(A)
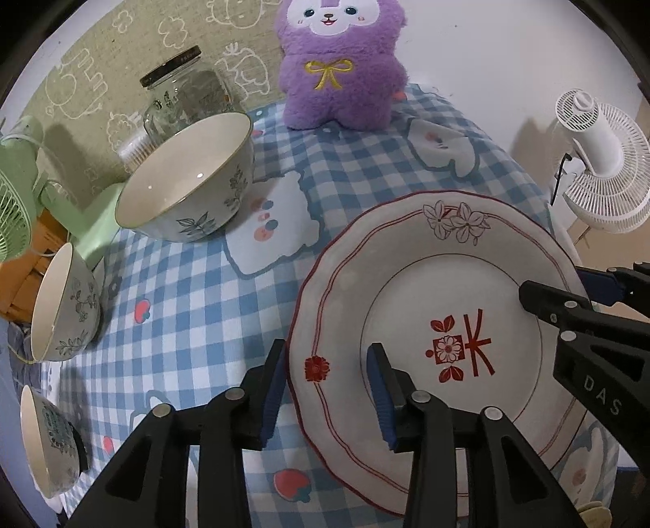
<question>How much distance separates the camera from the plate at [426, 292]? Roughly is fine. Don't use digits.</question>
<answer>Five inches.</answer>
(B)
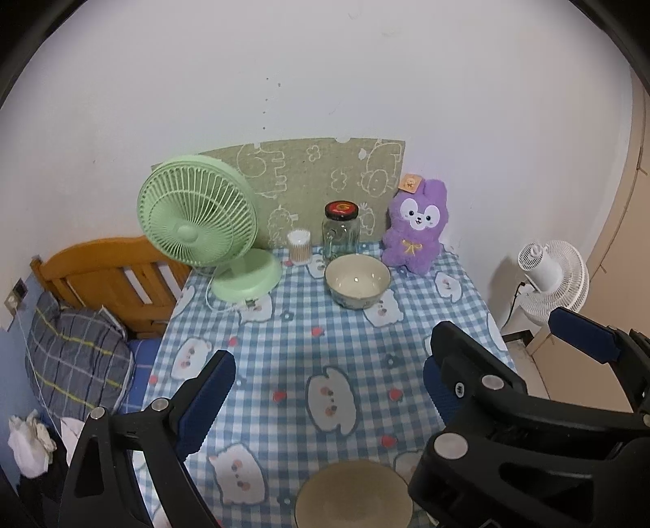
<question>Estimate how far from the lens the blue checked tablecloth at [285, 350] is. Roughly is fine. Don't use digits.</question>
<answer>Seventeen inches.</answer>
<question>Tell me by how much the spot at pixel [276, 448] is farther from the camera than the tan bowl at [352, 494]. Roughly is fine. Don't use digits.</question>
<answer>Four inches.</answer>
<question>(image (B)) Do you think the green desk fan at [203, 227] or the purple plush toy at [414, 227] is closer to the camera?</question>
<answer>The green desk fan.</answer>
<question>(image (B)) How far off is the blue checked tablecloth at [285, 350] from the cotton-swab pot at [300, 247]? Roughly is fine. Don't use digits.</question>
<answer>Nine inches.</answer>
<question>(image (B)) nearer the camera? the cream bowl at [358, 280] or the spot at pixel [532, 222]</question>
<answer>The cream bowl at [358, 280].</answer>
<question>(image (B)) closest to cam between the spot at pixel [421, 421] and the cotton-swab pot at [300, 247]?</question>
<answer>The spot at pixel [421, 421].</answer>
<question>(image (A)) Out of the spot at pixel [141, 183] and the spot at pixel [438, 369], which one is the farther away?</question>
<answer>The spot at pixel [141, 183].</answer>
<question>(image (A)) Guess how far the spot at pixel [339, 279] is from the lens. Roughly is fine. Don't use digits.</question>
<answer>Five inches.</answer>
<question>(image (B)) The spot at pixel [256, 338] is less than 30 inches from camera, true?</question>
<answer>Yes.</answer>
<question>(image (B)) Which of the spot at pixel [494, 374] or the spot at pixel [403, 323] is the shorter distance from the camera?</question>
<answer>The spot at pixel [494, 374].</answer>
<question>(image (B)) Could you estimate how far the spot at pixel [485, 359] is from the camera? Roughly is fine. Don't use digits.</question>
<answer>Three inches.</answer>
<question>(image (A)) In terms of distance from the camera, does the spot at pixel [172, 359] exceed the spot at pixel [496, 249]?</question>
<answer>Yes.</answer>
